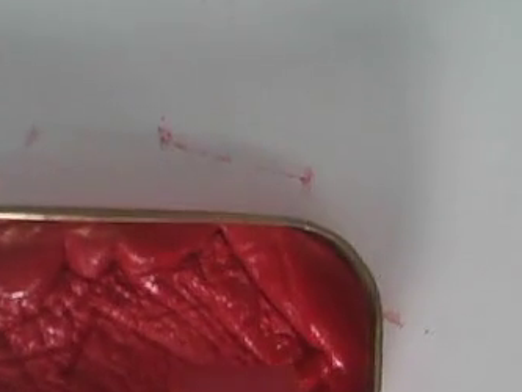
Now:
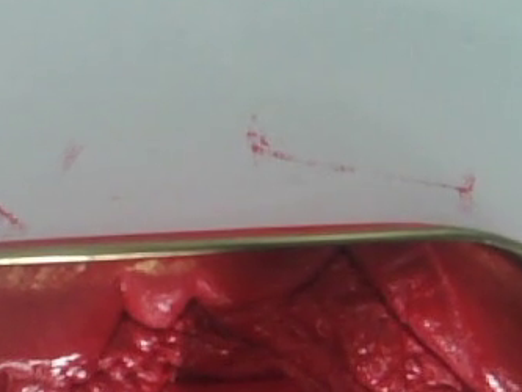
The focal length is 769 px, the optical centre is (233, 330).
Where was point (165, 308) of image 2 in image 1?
[95, 261]
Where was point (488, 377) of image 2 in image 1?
[313, 328]
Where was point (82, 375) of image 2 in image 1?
[32, 307]
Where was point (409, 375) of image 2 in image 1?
[261, 325]
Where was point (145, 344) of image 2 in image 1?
[78, 289]
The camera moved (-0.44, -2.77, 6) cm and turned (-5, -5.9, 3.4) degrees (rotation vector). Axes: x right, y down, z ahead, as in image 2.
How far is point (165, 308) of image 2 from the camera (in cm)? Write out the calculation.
In image 1: (95, 261)
Lens distortion: small
Corrected for the turn = (95, 261) rotated by (5, 5.9, -3.4) degrees = (169, 200)
Parallax in y = 200 − 308 = -108 px
Pixels from centre = 200 − 330 = -130 px
Depth = (focal length × move down − pixels from centre × move ahead) ÷ parallax = (769 × (-2.77) − (-130) × 6) ÷ (-108) = (-2130.13 − (-780)) ÷ (-108) = -1350.13 ÷ (-108) = 12.5 cm
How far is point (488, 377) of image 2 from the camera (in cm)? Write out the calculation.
In image 1: (313, 328)
Lens distortion: small
Corrected for the turn = (313, 328) rotated by (5, 5.9, -3.4) degrees = (392, 253)
Parallax in y = 253 − 377 = -124 px
Pixels from centre = 253 − 330 = -77 px
Depth = (focal length × move down − pixels from centre × move ahead) ÷ parallax = (769 × (-2.77) − (-77) × 6) ÷ (-124) = (-2130.13 − (-462)) ÷ (-124) = -1668.13 ÷ (-124) = 13.5 cm
